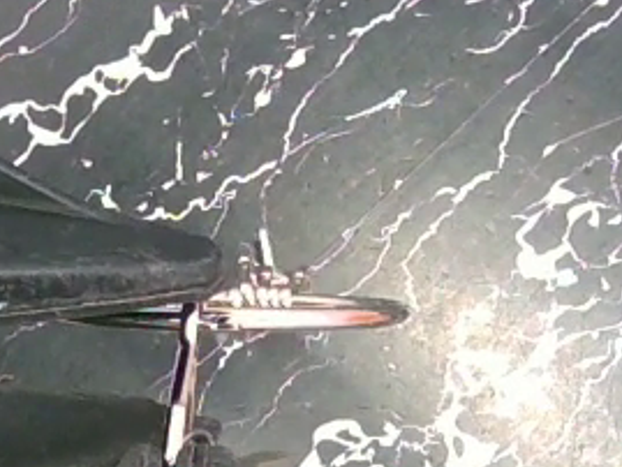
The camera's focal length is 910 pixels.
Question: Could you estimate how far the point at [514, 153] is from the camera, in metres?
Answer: Estimated at 0.39 m.

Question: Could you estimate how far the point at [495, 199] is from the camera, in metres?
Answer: Estimated at 0.39 m.

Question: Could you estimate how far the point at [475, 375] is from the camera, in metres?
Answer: Estimated at 0.38 m.

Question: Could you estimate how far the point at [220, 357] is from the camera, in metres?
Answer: Estimated at 0.39 m.

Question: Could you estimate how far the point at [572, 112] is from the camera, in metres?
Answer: Estimated at 0.39 m.

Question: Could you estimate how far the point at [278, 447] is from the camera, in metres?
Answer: Estimated at 0.38 m.

